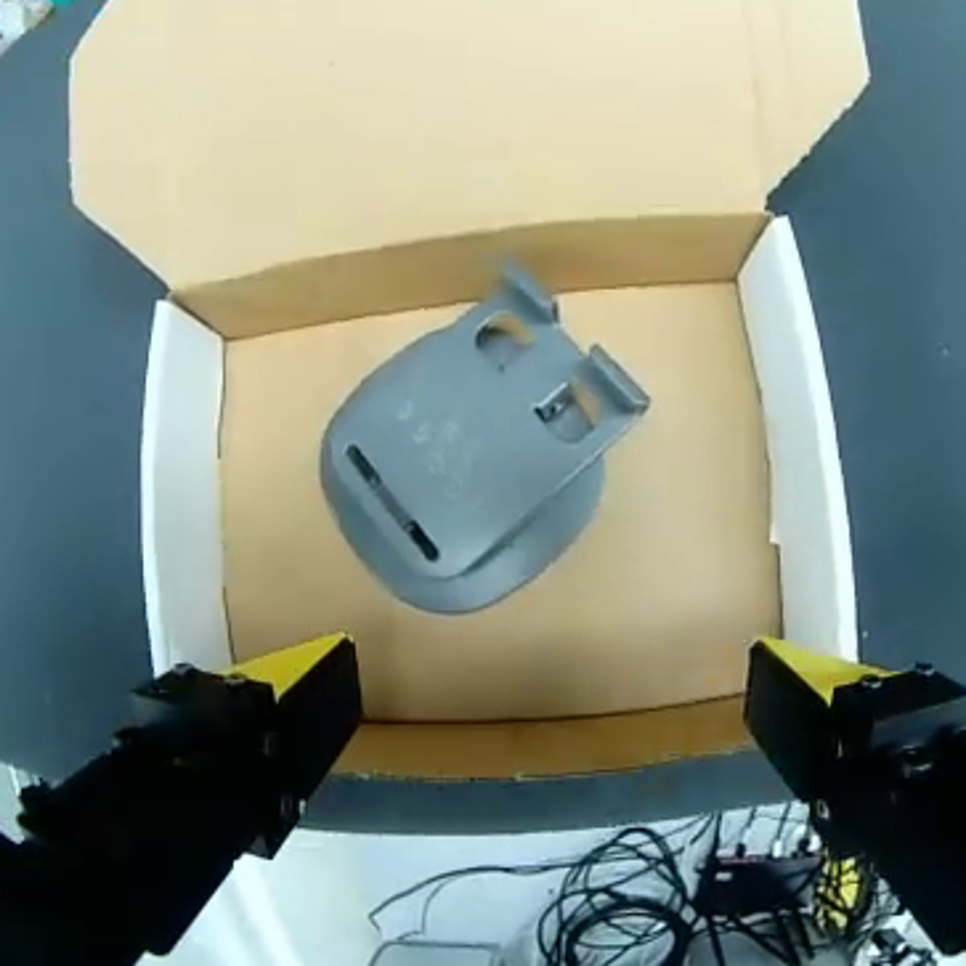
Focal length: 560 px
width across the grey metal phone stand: 9.0 cm
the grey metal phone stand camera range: 15.2 cm
